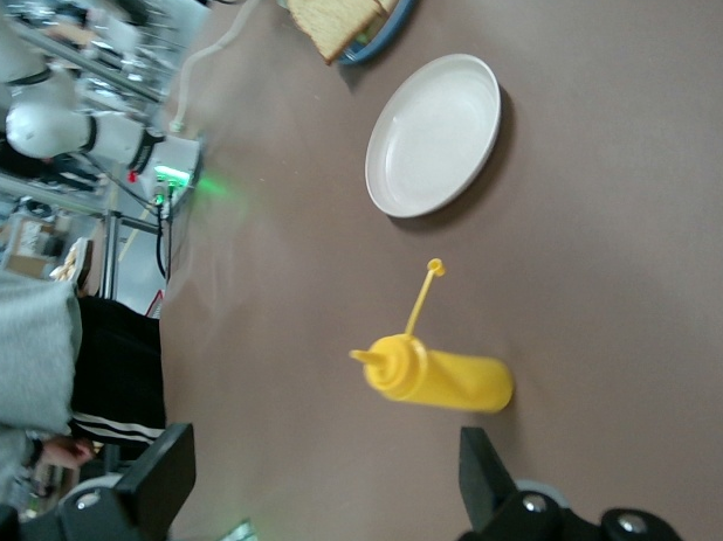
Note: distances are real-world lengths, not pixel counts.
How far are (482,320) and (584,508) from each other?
0.562 feet

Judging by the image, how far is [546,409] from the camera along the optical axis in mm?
366

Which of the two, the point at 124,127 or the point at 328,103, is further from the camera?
the point at 124,127

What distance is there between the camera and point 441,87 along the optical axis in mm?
546

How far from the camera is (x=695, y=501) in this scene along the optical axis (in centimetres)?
28.3

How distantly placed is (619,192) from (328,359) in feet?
1.25

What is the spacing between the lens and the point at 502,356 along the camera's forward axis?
408 millimetres

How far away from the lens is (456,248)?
47.9 centimetres

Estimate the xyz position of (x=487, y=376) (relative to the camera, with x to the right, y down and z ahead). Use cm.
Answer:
(10.3, 8.7, 37.0)

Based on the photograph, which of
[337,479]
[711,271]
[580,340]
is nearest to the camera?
[711,271]

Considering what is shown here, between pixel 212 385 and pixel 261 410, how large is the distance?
7.16 inches

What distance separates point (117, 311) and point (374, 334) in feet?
2.82

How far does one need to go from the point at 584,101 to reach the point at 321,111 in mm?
471

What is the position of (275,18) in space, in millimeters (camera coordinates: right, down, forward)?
(-202, -594, 1057)

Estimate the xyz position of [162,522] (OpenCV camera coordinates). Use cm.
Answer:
(-5.6, 7.1, 12.5)

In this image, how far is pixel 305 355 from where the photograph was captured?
629mm

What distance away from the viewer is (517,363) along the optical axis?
395 millimetres

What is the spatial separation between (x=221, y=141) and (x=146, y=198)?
0.34 m

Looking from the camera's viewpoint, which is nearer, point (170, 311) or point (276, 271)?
point (276, 271)

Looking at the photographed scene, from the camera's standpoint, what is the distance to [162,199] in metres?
1.21

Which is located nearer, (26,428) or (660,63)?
(660,63)

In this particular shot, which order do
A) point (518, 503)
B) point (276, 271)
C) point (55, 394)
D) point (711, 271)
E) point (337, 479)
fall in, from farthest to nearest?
point (55, 394), point (276, 271), point (337, 479), point (711, 271), point (518, 503)

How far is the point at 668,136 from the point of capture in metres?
0.35
